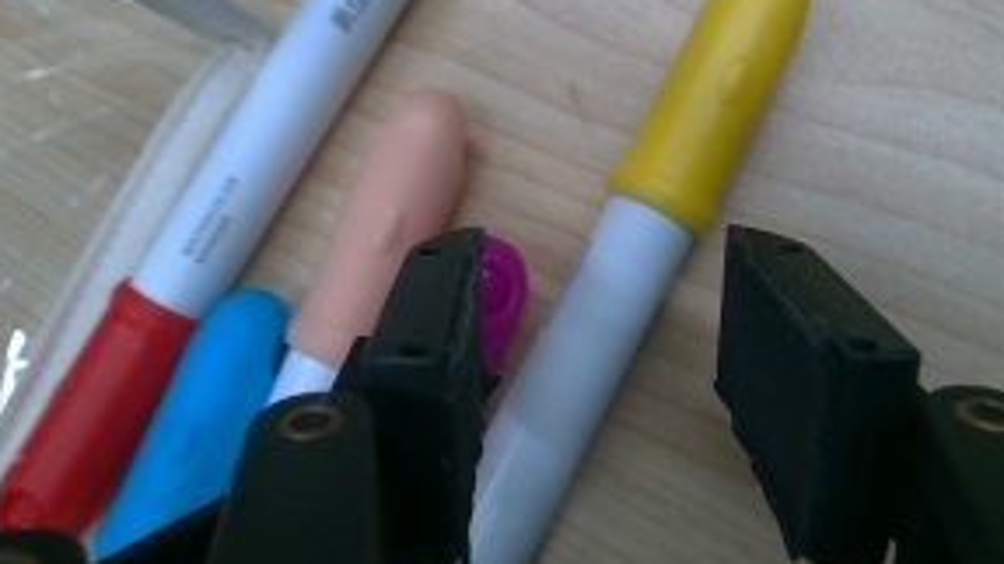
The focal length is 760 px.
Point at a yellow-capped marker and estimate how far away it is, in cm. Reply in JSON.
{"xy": [715, 78], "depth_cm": 11.5}
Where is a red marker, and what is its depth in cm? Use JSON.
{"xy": [302, 40], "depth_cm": 12.8}
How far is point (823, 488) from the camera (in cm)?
7.2
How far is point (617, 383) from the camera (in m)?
0.115
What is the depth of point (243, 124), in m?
0.127
